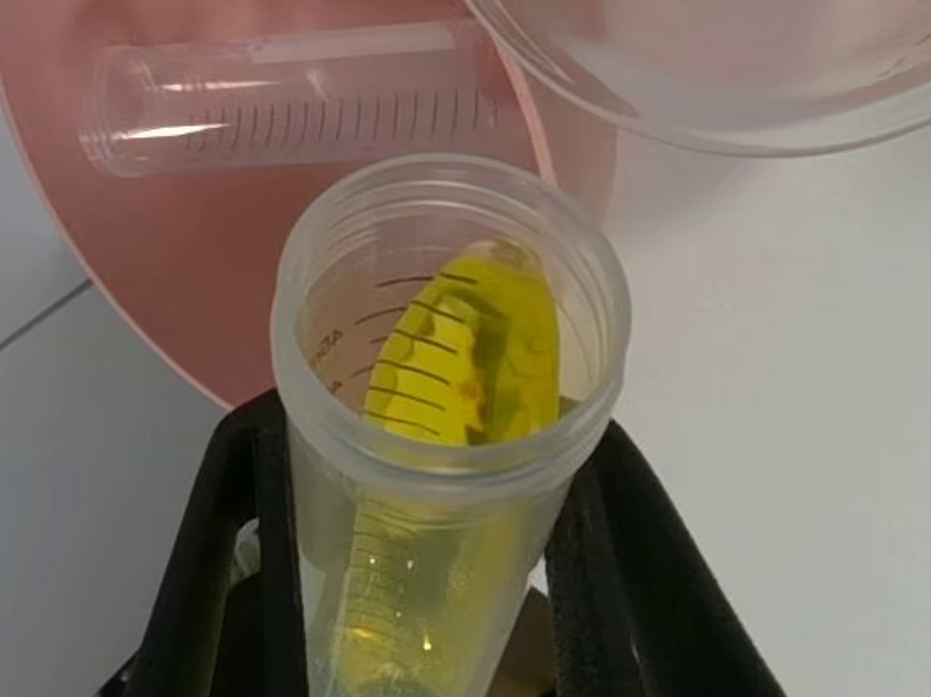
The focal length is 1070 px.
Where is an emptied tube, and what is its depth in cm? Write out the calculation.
Position in the image: (292, 100)
Edges: (304, 34), (308, 165)
Span in pixels = √((308 − 304)² + (165 − 34)²) = 131 px
Actual span ≈ 3.0 cm
Distance from the camera = focal length × actual span ÷ span in pixels = 1070 × 3.0 ÷ 131 = 24.5 cm
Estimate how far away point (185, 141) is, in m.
0.256
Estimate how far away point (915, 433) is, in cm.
25.2
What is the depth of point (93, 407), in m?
0.518
